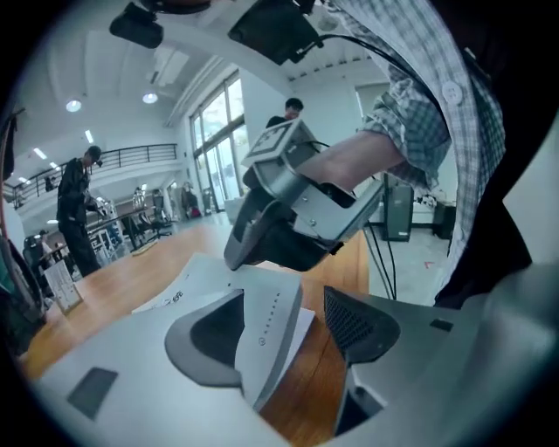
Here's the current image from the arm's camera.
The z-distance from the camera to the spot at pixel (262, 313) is 11.0 cm.
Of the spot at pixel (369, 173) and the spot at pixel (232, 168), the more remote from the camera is the spot at pixel (232, 168).
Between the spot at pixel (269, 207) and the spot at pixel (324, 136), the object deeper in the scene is the spot at pixel (324, 136).
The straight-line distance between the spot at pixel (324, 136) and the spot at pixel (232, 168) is 266.9 cm.
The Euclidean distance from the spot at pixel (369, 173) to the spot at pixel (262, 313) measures 17.9 cm.
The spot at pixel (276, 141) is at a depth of 12.1 cm.
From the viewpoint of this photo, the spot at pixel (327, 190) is 11.2 cm away.
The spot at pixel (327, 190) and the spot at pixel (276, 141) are 7.1 cm apart.
